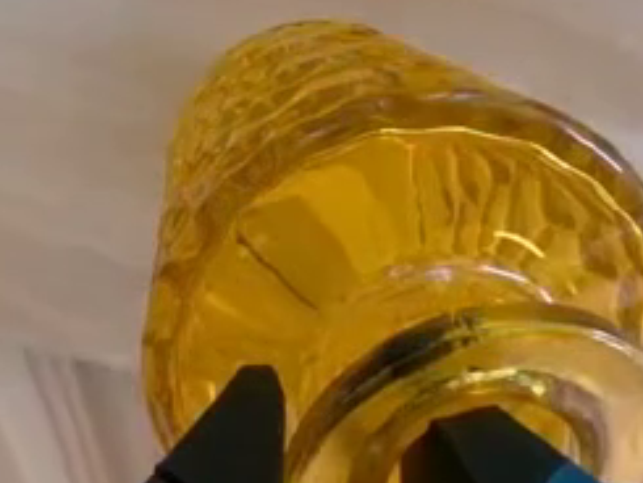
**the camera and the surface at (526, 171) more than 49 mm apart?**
yes

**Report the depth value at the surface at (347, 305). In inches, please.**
4.2 in

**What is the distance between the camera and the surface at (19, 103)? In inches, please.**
7.3 in

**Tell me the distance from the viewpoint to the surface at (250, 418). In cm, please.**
8.7 cm

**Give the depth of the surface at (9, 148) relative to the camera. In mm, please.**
187 mm

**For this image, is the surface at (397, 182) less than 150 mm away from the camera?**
yes

